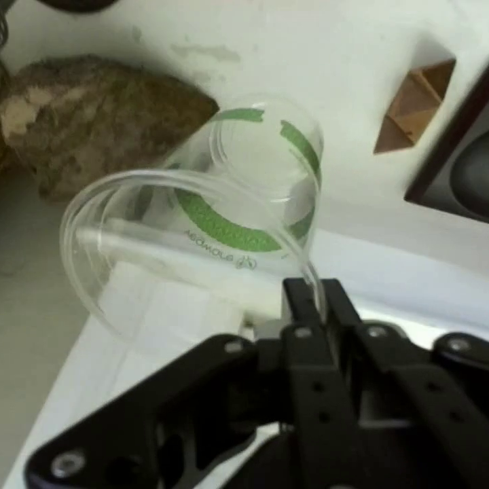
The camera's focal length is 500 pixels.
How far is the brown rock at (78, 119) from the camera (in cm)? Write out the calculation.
Real size ~ 11.2 cm
Opposite edges: (11, 148), (177, 77)
Size in pixels = sqrt((177 - 11)**2 + (148 - 77)**2) = 181 px
Distance = focal length * real size / size in pixels = 500 * 11.2 / 181 = 30.9 cm
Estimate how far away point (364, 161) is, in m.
0.339
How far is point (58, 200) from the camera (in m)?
0.345
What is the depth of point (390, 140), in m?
0.298
